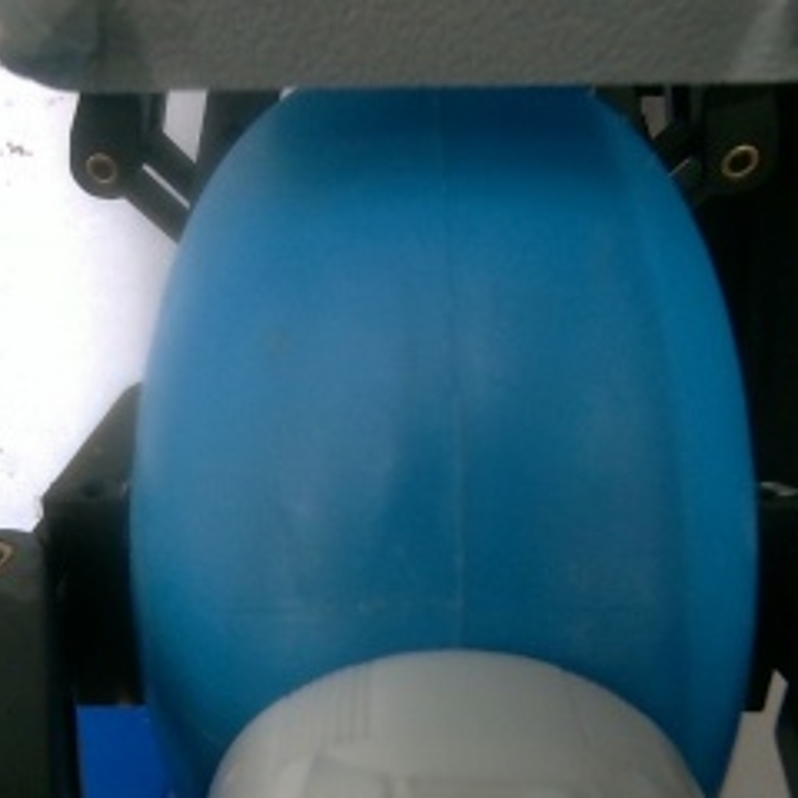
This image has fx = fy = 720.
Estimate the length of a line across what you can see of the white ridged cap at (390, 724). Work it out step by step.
Physical size ≈ 3.3 cm
Opposite edges: (247, 724), (656, 724)
Size in pixels = 656 - 247 = 409 px
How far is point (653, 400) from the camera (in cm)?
6.4
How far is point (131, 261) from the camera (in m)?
0.262
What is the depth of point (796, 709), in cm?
7.4
